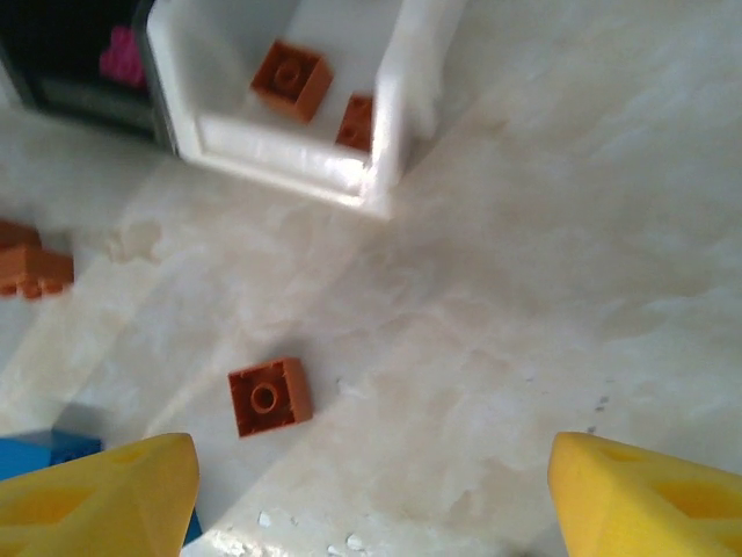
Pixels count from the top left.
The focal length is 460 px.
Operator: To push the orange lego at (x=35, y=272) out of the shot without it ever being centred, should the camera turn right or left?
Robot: Right
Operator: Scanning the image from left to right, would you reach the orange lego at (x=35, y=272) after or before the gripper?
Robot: Before
